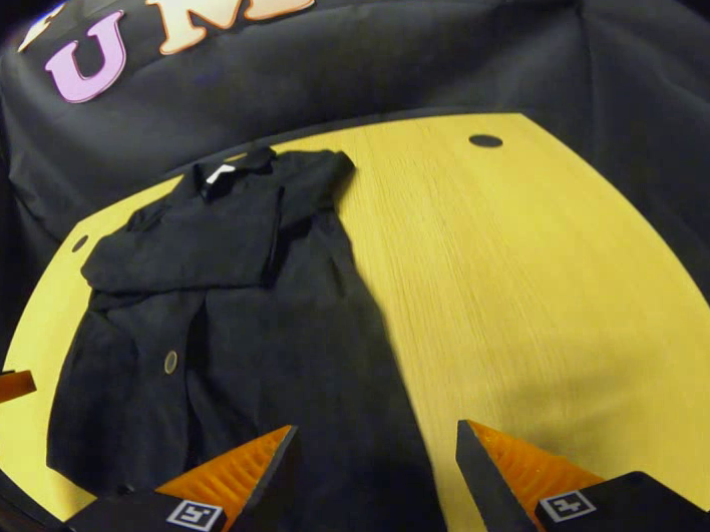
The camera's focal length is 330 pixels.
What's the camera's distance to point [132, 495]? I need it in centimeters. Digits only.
5.5
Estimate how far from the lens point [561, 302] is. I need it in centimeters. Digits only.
24.1
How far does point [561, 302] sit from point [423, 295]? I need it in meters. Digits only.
0.121
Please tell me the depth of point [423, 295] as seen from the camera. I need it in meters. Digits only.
0.277
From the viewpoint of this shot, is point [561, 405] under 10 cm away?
No
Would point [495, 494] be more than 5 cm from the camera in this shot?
Yes
